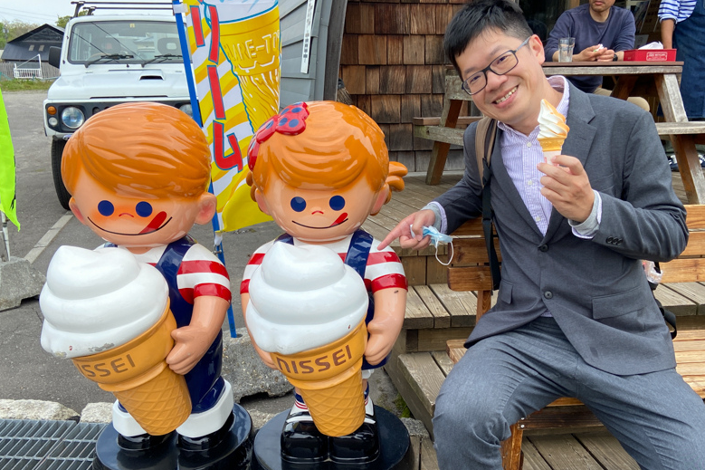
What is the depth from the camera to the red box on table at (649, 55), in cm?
381.2
